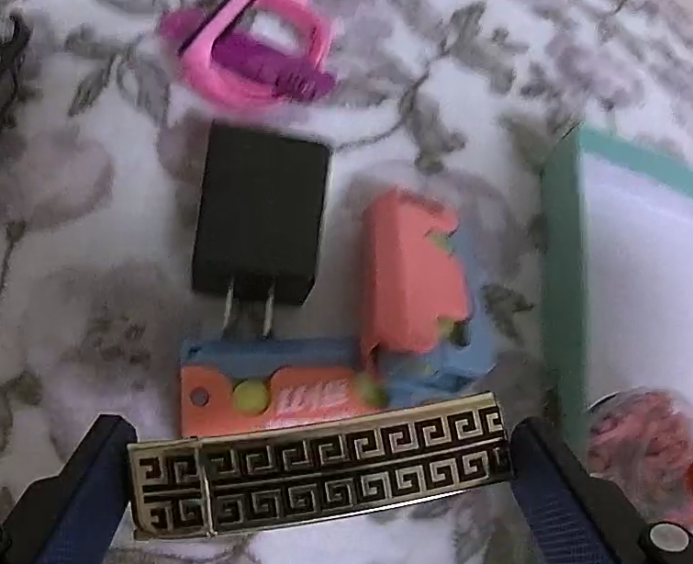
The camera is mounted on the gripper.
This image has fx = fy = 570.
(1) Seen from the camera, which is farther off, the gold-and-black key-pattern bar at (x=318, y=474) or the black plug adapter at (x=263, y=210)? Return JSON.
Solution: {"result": "black plug adapter"}
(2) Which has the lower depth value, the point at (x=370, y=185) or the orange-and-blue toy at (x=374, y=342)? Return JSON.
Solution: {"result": "orange-and-blue toy at (x=374, y=342)"}
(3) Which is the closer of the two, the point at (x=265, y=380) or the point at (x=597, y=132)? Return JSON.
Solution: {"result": "point at (x=265, y=380)"}
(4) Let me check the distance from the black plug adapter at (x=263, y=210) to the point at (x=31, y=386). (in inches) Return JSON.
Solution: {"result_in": 3.7}
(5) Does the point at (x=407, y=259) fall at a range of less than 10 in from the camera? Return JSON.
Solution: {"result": true}
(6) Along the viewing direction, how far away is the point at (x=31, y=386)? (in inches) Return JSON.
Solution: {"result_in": 6.2}
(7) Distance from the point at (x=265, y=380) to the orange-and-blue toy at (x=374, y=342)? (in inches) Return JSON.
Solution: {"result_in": 1.3}
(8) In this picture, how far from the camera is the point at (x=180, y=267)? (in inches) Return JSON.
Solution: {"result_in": 7.3}
